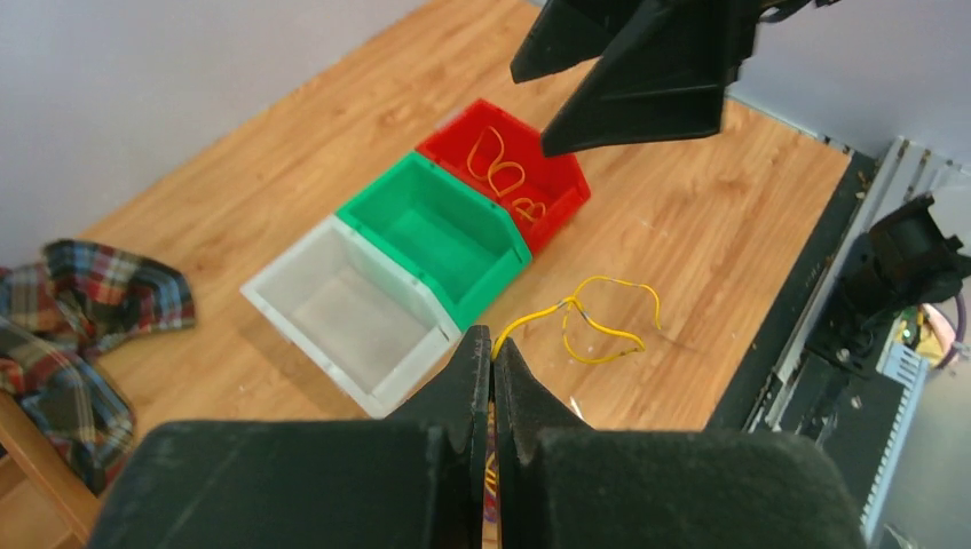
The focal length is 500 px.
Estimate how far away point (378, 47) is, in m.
0.781
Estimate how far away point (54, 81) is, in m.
0.491
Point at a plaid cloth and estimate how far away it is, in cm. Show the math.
Pixel: (99, 296)
Edges: (34, 422), (119, 251)
Size in pixels = √((119 − 34)² + (422 − 251)²) = 191 px
Physical size ≈ 17.4 cm
Distance = focal length × physical size / size in pixels = 500 × 17.4 / 191 = 45.5 cm
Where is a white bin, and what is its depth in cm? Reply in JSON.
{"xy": [345, 303], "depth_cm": 55.5}
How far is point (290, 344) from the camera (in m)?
0.530
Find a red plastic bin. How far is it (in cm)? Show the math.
Pixel: (554, 188)
Edges: (456, 117), (568, 218)
Size in pixels = √((568 − 456)² + (218 − 117)²) = 151 px
Physical size ≈ 18.5 cm
Distance = focal length × physical size / size in pixels = 500 × 18.5 / 151 = 61.3 cm
